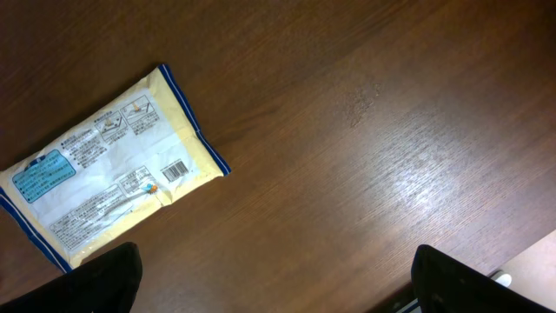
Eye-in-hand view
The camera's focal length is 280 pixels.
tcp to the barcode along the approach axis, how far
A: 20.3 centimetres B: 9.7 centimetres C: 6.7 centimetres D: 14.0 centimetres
A
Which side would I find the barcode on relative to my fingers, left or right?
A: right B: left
B
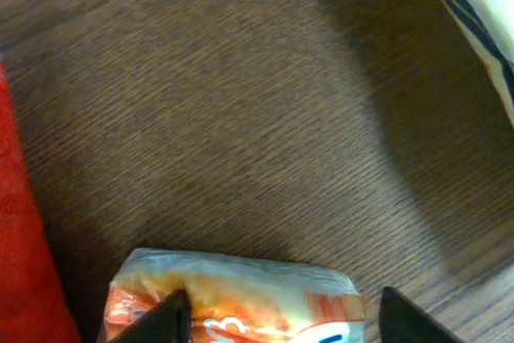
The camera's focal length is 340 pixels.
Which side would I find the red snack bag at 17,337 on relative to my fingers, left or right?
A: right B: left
B
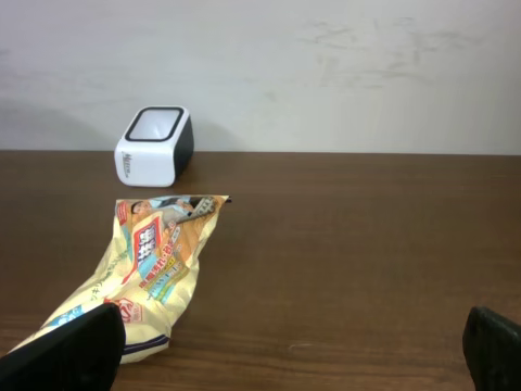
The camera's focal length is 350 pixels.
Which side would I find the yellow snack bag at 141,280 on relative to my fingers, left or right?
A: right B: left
B
